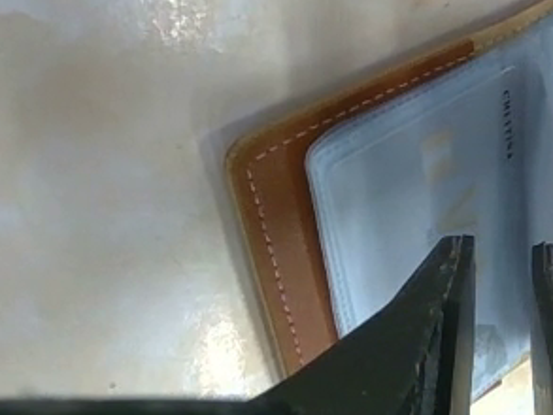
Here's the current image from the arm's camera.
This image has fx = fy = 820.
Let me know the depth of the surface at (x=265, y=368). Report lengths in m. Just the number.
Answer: 0.180
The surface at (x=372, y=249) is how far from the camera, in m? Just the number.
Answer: 0.177
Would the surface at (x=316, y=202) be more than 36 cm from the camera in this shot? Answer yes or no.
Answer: No
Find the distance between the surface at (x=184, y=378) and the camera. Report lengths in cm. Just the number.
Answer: 17.0
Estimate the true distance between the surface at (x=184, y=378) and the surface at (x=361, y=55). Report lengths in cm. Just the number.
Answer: 7.1
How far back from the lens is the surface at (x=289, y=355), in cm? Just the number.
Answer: 17.8
